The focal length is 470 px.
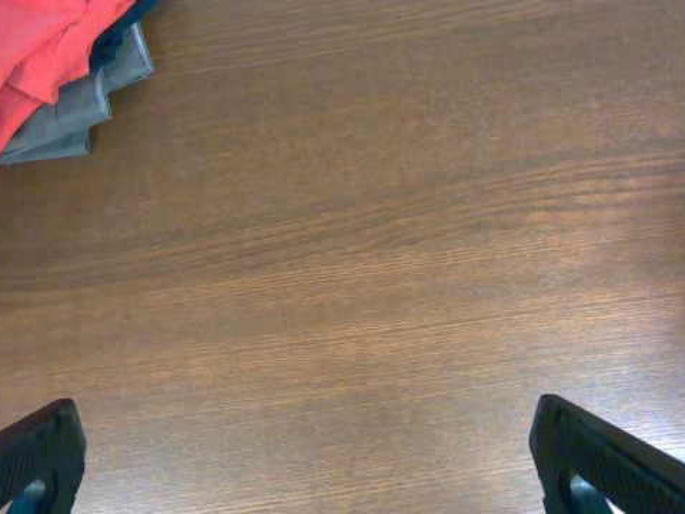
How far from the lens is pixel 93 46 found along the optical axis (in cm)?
34.6

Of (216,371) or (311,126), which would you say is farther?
(311,126)

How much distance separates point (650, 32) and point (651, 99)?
2.24 inches

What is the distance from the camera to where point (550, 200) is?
35.7 centimetres

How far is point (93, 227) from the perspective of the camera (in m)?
0.36

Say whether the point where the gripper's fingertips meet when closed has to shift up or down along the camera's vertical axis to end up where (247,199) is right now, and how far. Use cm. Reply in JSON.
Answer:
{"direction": "up", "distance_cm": 8.0}

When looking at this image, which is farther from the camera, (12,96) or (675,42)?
(675,42)

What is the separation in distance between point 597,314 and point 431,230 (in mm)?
131

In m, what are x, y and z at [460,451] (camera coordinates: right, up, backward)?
(0.082, -0.136, -0.329)

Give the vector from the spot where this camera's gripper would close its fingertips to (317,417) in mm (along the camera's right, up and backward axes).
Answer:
(-11, -82, -239)

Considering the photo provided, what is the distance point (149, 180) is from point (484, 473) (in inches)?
13.17

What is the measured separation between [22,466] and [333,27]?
390 mm

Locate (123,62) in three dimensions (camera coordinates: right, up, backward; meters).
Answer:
(-0.178, 0.158, -0.363)

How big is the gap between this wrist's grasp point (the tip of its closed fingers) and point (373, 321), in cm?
25.2

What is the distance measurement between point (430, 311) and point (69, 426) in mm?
284

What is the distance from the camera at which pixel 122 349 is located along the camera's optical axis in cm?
34.5

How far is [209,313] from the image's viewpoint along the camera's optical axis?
1.143 feet

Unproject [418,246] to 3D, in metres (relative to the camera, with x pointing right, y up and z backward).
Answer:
(0.057, 0.008, -0.354)

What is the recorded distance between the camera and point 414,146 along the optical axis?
1.204 feet

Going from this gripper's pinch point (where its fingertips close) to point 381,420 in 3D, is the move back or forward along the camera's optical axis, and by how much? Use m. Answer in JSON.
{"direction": "forward", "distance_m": 0.238}

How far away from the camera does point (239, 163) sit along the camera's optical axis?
368 mm

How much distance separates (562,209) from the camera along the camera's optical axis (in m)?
0.36

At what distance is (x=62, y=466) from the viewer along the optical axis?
3.31 inches

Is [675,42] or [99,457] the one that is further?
[675,42]

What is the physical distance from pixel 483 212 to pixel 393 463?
0.19 meters
